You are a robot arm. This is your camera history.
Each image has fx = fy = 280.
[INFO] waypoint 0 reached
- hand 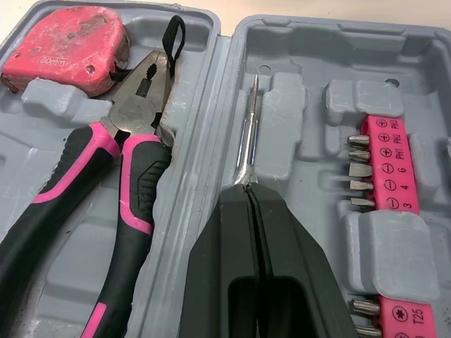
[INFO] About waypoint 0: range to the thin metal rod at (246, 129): 12.6 centimetres
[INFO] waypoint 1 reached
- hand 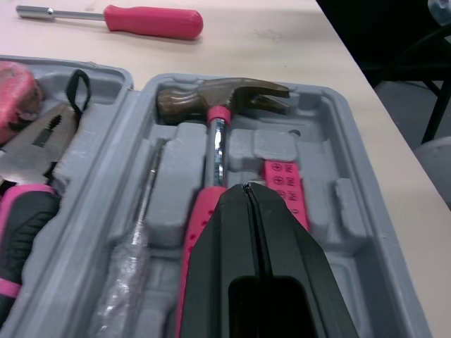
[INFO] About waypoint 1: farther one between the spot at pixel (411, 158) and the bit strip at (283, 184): The spot at pixel (411, 158)
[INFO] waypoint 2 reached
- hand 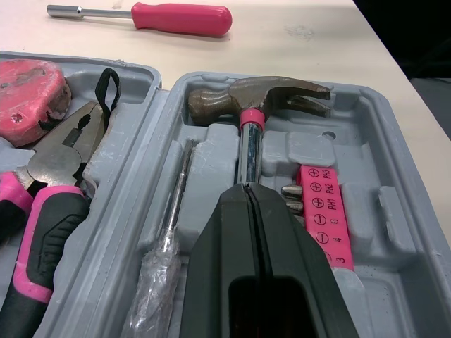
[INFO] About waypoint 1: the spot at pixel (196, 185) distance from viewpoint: 12.2 centimetres
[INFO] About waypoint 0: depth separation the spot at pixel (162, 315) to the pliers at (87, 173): 2.4 centimetres
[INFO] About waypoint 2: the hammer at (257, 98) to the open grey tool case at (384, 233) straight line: 8.3 centimetres
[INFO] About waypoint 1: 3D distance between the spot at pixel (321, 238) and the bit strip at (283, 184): 2.8 centimetres
